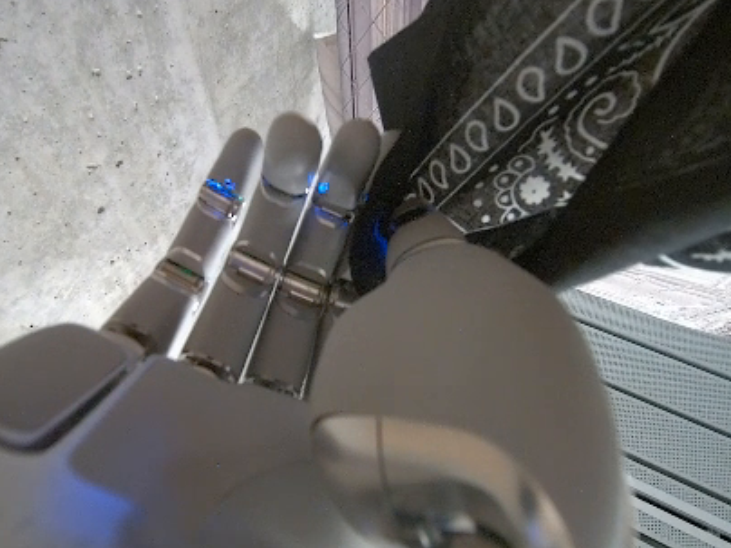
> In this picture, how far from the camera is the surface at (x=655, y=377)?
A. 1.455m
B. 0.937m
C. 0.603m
A
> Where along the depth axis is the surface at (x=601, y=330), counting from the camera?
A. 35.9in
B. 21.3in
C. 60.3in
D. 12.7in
C
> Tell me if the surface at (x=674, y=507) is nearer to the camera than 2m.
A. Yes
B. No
A
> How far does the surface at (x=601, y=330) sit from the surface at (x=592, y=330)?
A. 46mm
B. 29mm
B
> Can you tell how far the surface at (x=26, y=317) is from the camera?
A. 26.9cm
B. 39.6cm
B
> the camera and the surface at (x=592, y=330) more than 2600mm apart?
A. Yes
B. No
B
